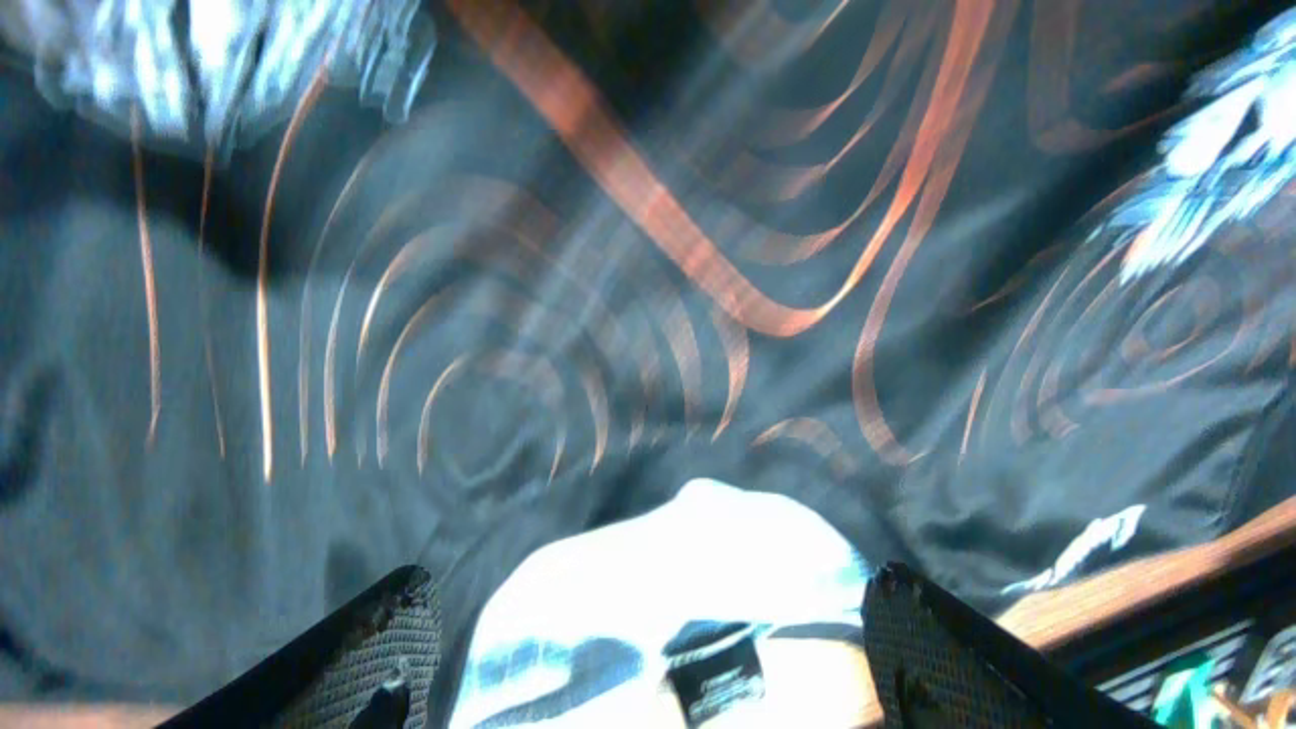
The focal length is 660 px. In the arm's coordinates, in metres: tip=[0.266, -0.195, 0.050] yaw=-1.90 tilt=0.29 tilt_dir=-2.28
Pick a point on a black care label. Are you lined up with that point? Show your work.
Black care label: at (717, 679)
Spot straight below the gripper: (574, 375)
Error right in the picture ~ 0.043 m
Error up in the picture ~ -0.134 m
Picture right, in the arm's axes = (cos(yaw), sin(yaw)) = (cos(-1.90), sin(-1.90)) = (-0.323, -0.946)
Picture up, in the arm's axes = (-sin(yaw), cos(yaw)) = (0.946, -0.323)
Move = error right * picture right + error up * picture up = 0.043 * (-0.323, -0.946) + (-0.134) * (0.946, -0.323) = (-0.141, 0.003) m
New position = tip + move = (0.266, -0.195) + (-0.141, 0.003) = (0.125, -0.192) m
Length of the move = sqrt((-0.141)**2 + 0.003**2) = 0.141 m
Lined up (within 0.02 m)? 0.141 >= 0.02, so no
